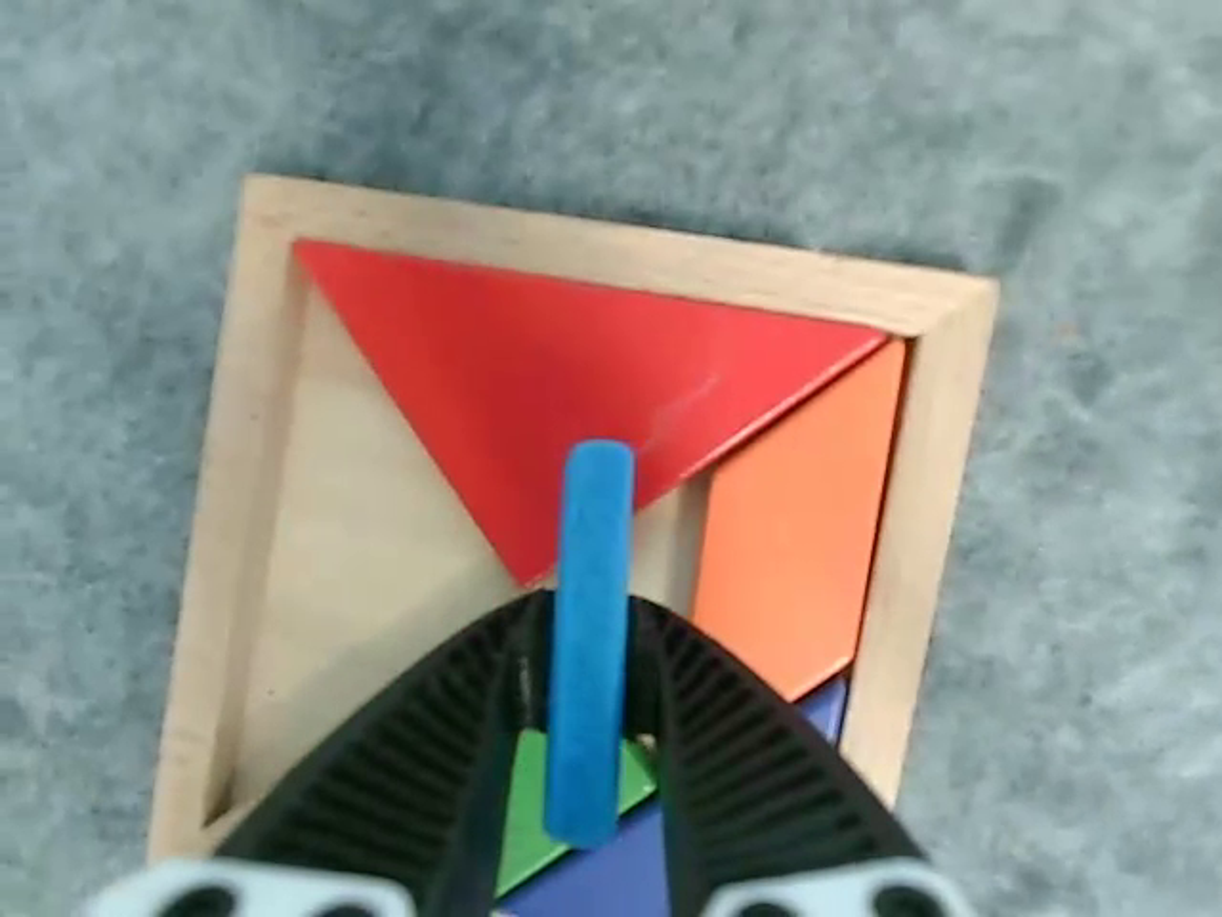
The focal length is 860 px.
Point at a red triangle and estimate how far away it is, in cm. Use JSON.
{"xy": [506, 367], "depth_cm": 13.7}
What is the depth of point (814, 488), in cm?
13.0
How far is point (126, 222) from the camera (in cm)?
15.7
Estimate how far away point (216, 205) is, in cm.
15.4
